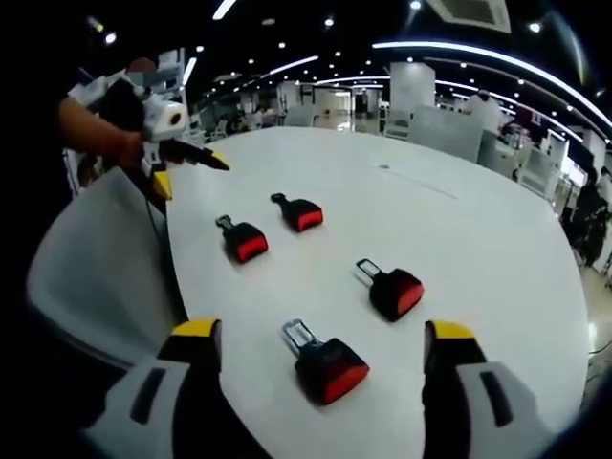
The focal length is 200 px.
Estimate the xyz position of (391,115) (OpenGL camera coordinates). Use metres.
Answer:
(1.196, 1.825, -2.543)

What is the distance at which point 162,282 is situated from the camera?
248 mm

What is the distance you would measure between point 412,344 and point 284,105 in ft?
22.132

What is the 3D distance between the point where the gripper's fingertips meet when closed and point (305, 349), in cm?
5.4

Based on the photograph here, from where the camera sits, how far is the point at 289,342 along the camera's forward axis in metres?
0.179

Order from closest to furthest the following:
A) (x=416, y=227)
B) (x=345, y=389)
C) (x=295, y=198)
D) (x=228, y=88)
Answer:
(x=345, y=389), (x=416, y=227), (x=295, y=198), (x=228, y=88)

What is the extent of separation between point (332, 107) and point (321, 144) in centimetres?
578.0

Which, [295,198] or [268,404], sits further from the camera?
[295,198]

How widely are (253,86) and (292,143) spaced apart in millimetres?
6181

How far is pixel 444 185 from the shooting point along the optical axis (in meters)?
0.492

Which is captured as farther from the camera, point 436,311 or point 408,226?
point 408,226

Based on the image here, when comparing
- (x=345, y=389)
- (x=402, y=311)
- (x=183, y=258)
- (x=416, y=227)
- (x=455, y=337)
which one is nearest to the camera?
(x=455, y=337)

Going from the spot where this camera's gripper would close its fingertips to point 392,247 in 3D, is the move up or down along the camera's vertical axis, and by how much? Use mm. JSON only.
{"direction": "up", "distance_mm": 42}

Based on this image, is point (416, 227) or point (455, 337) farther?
point (416, 227)

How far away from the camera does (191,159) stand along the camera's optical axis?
0.304 meters

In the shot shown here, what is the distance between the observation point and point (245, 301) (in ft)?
0.724

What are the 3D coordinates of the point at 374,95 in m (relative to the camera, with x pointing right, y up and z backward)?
(1.793, 4.105, -4.734)

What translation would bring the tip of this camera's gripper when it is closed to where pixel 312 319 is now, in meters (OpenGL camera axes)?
(-0.005, -0.029, -0.075)

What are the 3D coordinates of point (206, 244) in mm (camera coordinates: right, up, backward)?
(-185, -17, -312)

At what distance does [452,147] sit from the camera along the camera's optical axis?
0.820 metres

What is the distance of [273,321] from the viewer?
200 mm

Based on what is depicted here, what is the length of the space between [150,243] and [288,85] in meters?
6.736

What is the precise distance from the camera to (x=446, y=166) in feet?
2.123

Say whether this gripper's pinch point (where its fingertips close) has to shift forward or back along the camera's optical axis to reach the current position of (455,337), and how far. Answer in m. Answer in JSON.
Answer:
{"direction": "back", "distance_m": 0.052}

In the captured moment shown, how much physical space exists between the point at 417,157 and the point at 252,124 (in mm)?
5274

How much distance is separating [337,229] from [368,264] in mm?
93

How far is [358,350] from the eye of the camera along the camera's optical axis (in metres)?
0.169
